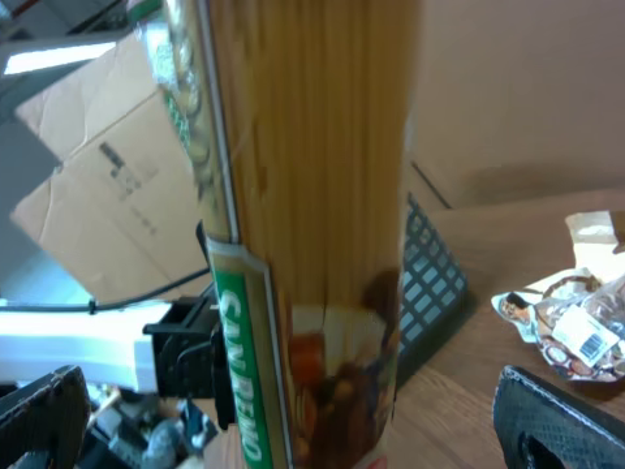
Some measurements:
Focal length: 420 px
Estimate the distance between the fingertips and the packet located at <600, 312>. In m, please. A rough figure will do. 0.45 m
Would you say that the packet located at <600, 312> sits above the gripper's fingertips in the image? Yes
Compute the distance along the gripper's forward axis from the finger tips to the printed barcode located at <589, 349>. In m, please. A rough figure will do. 0.25 m
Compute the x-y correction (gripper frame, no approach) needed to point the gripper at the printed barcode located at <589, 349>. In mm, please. Right by 285 mm, down by 197 mm
